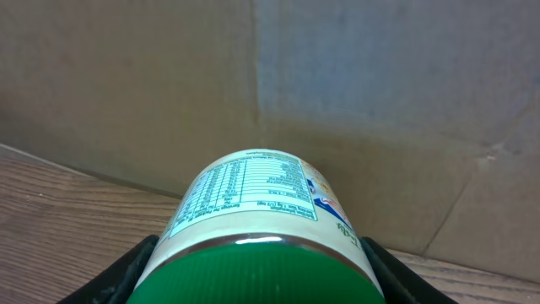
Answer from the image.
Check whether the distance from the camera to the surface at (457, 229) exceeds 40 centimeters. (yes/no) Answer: No.
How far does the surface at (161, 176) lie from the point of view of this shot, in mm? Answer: 286 millimeters.
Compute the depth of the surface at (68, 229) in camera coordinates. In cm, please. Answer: 27.5 centimeters.
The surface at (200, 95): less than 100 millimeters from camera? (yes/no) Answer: No.
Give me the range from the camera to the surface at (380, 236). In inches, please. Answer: 9.3 inches.
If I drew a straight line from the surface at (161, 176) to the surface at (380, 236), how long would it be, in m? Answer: 0.220 meters.
